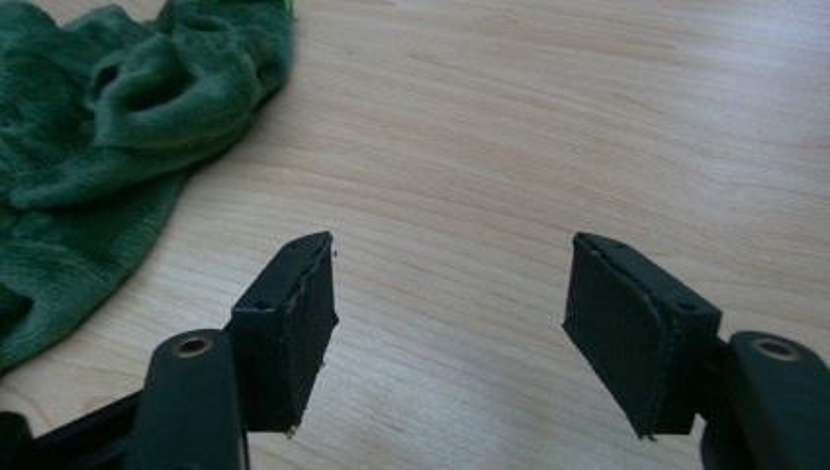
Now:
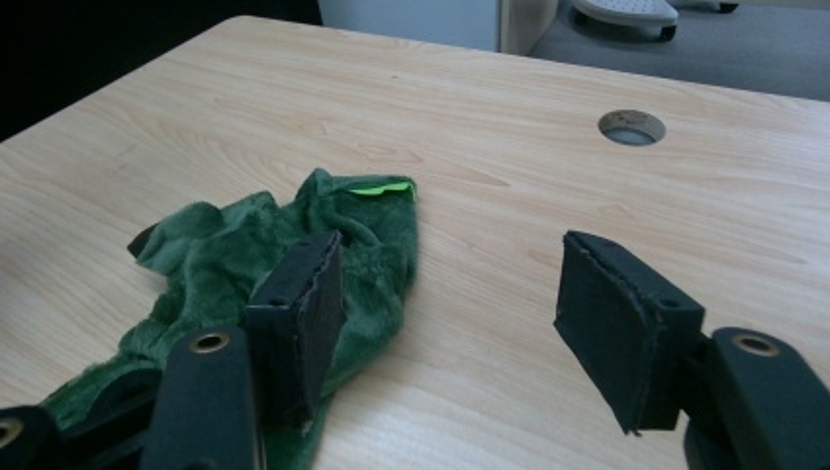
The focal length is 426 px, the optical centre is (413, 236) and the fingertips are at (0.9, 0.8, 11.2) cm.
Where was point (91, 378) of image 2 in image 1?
out of view
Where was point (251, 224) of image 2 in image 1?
[91, 29]
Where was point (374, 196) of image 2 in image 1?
[241, 1]
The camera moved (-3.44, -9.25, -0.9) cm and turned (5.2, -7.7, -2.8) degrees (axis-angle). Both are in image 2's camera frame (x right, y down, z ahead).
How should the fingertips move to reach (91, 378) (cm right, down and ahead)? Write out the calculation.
Match in image 1: out of view, so can't triangulate
Estimated depth ≈ 20.5 cm
Right of the camera ≈ -15.7 cm
Down from the camera ≈ 6.9 cm
From the fingertips = (right, down, depth) - fingertips = (-15.7, 6.9, 20.5) - (0.9, 0.8, 11.2) = (-16.6, 6.1, 9.3) cm
Between the fingers? no
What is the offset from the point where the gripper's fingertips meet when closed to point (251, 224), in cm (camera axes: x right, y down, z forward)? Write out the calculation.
Match in image 1: (91, 29)
Lens distortion: small
Without the rotation = (91, 29) rotated by (-5.2, 7.7, 2.8) degrees = (191, 77)
Parallax in y = 77 - 224 = -147 px
Pixels from centre = 77 - 236 = -159 px
Depth = (focal length × move down - pixels from centre × move ahead) / parallax = (426 × (-9.25) - (-159) × (-0.9)) / (-147) = (-3940.5 - 143.1) / (-147) = -4083.6 / (-147) = 27.8 cm
Right of the camera = (x - centre x) × depth / focal length = (251 - 413) × 27.8 / 426 = -10.6 cm
Down from the camera = (y - centre y) × depth / focal length = (224 - 236) × 27.8 / 426 = -0.8 cm
From the fingertips = (right, down, depth) - fingertips = (-10.6, -0.8, 27.8) - (0.9, 0.8, 11.2) = (-11.5, -1.6, 16.6) cm
Between the fingers? no
